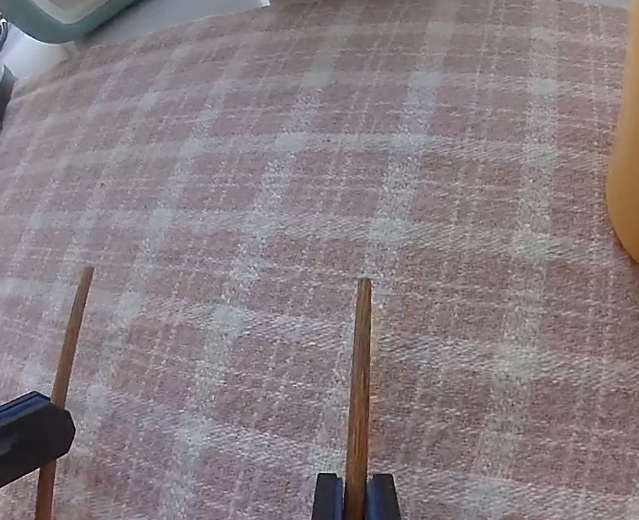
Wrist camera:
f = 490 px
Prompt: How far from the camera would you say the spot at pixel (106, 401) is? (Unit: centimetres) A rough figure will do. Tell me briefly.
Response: In this image, the depth of the spot at pixel (106, 401) is roughly 17 centimetres.

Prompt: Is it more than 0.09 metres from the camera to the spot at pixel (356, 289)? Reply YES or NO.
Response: YES

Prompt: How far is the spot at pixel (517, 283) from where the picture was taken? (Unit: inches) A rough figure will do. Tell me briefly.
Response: The distance from the camera to the spot at pixel (517, 283) is 6 inches.

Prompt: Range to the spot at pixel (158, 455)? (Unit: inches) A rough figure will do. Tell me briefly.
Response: The range from the camera to the spot at pixel (158, 455) is 6 inches.

